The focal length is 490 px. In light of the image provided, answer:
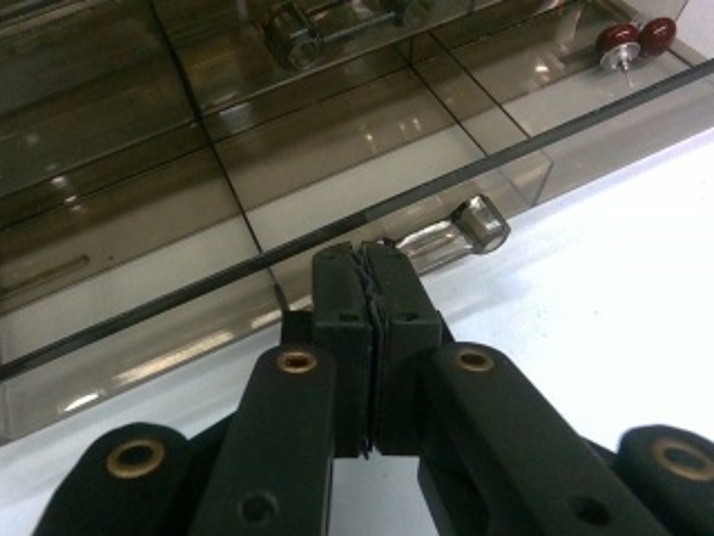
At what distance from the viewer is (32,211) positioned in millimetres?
140

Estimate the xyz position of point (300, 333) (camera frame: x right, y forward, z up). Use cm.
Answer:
(-1.0, 8.1, -1.1)

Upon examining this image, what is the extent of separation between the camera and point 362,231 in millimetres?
98

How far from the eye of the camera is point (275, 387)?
62mm

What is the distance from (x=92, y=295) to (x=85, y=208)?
3.0cm

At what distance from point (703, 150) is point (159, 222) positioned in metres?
0.16

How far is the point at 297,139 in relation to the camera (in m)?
0.15

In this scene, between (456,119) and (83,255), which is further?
(456,119)

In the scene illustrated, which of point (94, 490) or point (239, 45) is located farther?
point (239, 45)

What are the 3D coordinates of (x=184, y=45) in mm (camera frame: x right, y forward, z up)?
(-34, 93, 44)

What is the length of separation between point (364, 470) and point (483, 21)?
152 mm

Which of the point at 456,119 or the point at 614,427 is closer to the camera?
the point at 614,427

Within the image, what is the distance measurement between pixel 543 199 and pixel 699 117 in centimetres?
3.9

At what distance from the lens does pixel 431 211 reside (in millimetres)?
98

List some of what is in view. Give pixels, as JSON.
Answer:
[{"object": "smoky transparent organizer box", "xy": [206, 168]}]

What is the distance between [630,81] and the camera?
0.16 metres

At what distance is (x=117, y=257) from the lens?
13.3 cm

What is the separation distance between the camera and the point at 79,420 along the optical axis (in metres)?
0.11
